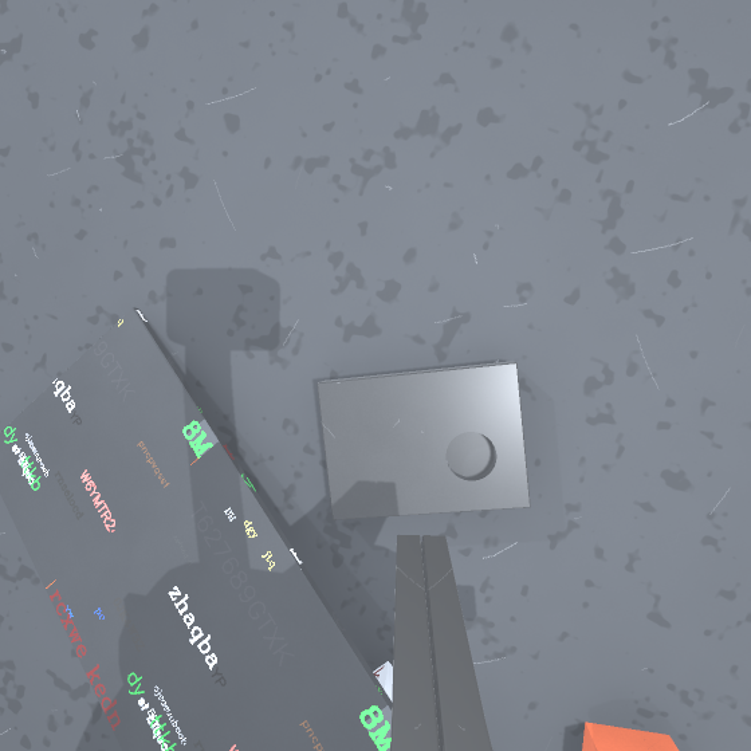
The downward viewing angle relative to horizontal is 83 deg.
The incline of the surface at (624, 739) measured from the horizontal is 90 deg.
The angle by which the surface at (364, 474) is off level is 0 deg.
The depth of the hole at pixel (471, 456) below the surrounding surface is 5 millimeters.
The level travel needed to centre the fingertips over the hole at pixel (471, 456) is 26 millimeters.
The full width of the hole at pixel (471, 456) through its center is 18 millimeters.
